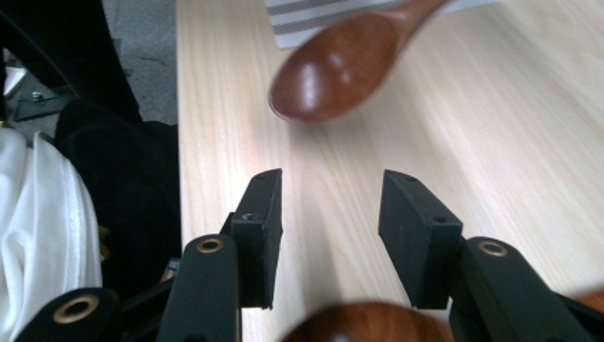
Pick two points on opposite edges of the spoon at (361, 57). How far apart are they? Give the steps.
Real span ≈ 3.4 cm
Endpoints: (336, 23), (379, 81)
Apparent span = √((379 − 336)² + (81 − 23)²) = 72 px
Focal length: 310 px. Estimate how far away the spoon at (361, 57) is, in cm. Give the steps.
Depth = focal length × real span / apparent span = 310 × 3.4 / 72 = 14.6 cm
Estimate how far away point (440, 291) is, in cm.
7.5
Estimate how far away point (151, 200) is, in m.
0.24
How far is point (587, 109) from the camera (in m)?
0.17
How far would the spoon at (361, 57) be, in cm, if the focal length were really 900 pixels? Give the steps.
Depth = focal length × real span / apparent span = 900 × 3.4 / 72 = 42.5 cm
